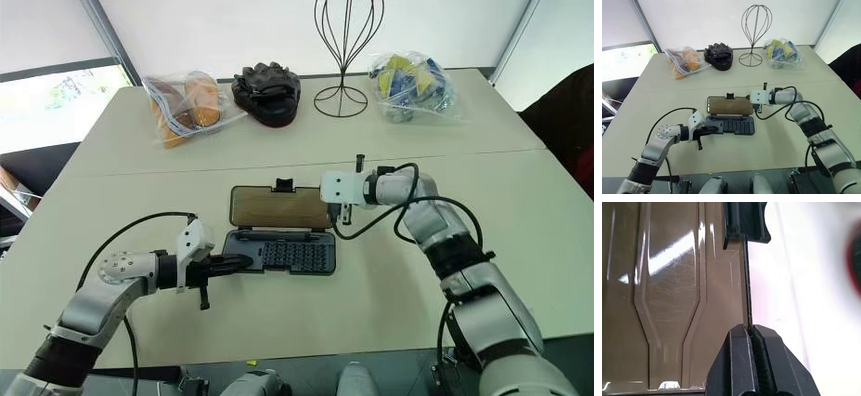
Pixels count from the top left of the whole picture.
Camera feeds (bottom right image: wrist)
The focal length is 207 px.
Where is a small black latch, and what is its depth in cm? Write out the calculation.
Pixel: (745, 218)
Endpoints: (725, 221), (764, 221)
Size in pixels = 764 - 725 = 39 px
Actual size ≈ 2.2 cm
Distance = focal length × actual size / size in pixels = 207 × 2.2 / 39 = 11.7 cm
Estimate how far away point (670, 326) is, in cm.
11.7
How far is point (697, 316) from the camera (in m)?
0.121
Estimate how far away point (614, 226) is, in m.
0.123
